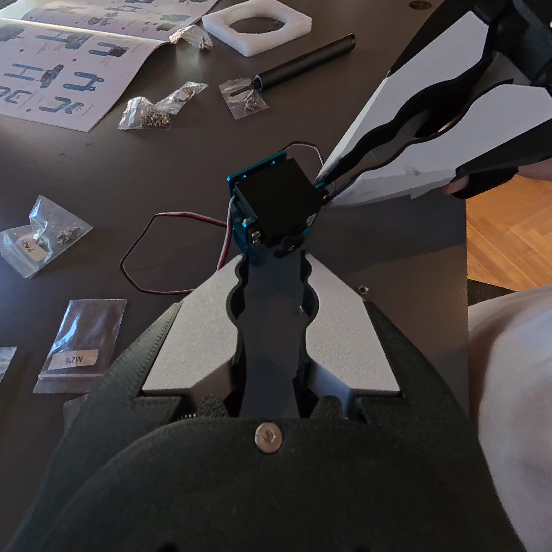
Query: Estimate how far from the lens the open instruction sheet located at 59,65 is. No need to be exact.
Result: About 30 cm
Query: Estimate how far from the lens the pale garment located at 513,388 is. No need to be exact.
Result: About 12 cm
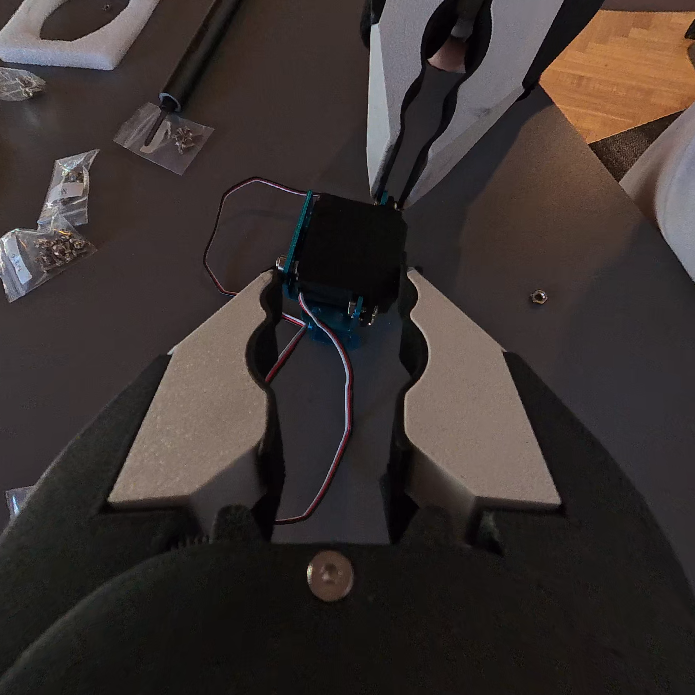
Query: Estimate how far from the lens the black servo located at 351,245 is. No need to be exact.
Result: About 15 cm
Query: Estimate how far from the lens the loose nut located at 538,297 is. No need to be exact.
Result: About 20 cm
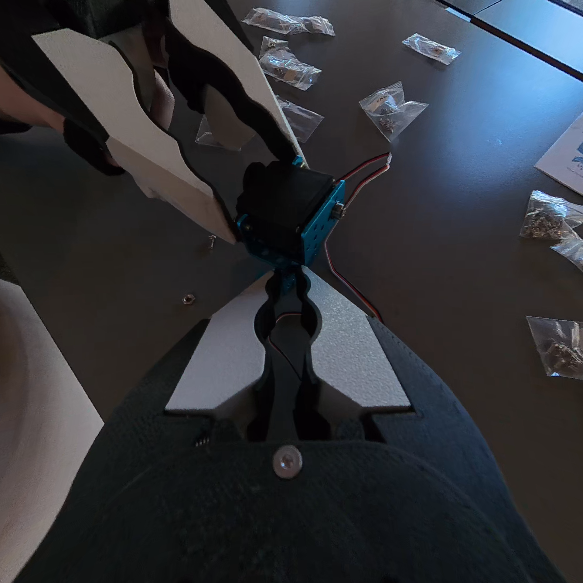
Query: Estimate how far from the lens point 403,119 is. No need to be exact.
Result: About 23 cm
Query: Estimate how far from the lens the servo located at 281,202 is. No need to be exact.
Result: About 12 cm
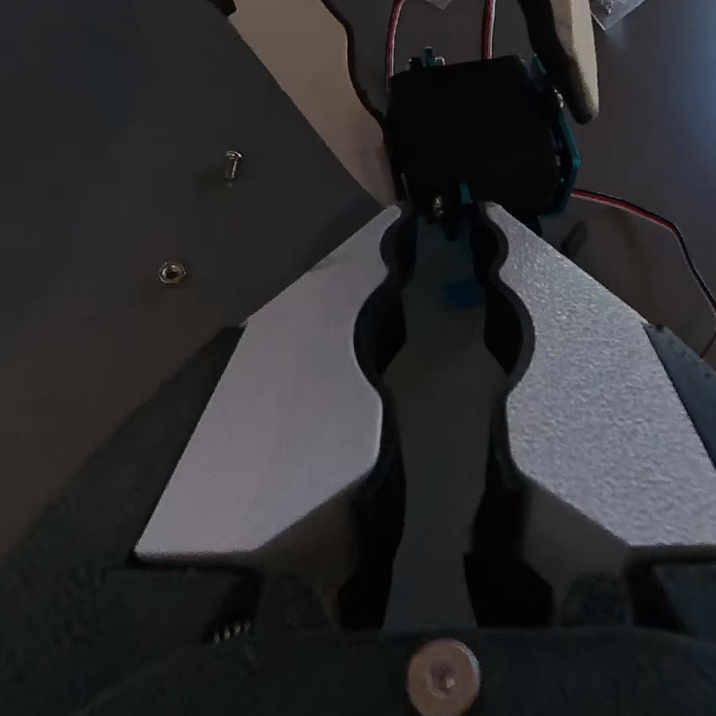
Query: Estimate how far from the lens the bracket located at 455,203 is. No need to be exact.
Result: About 15 cm
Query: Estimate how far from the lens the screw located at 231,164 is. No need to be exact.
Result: About 21 cm
